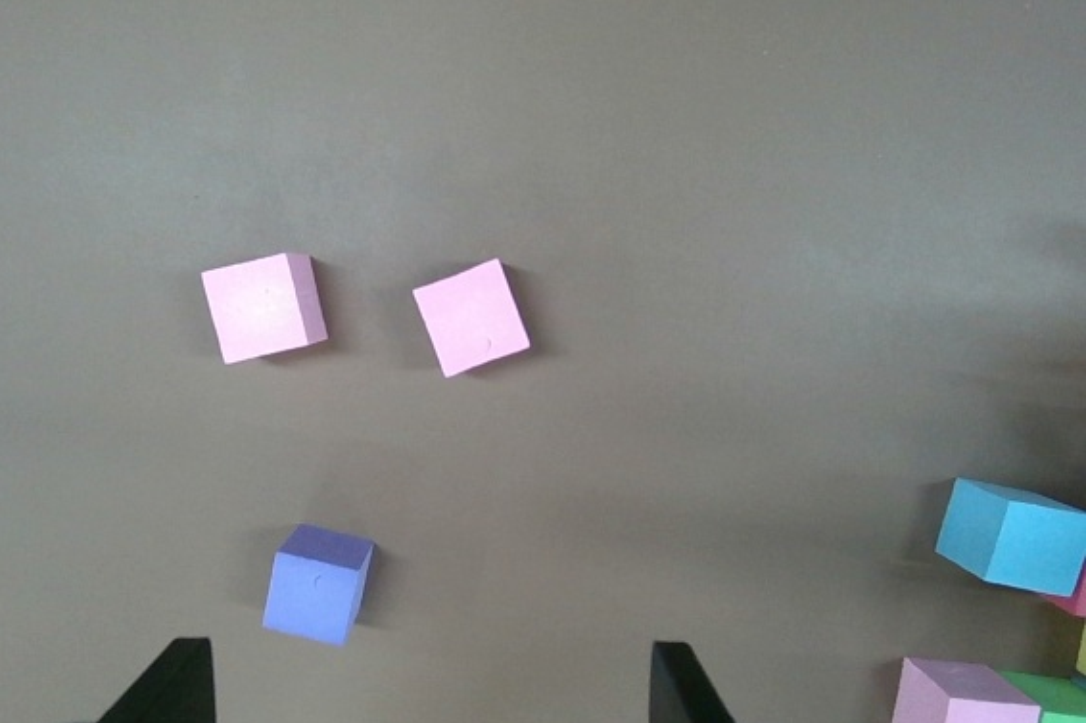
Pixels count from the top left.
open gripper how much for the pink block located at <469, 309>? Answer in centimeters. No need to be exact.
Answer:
6
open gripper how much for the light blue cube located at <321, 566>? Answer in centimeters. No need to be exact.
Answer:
6
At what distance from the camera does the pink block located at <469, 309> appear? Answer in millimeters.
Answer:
491
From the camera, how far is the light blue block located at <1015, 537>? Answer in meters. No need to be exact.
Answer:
0.49
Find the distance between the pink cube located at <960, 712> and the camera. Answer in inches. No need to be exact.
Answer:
20
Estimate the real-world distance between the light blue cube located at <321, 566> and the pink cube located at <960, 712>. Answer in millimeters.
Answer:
459
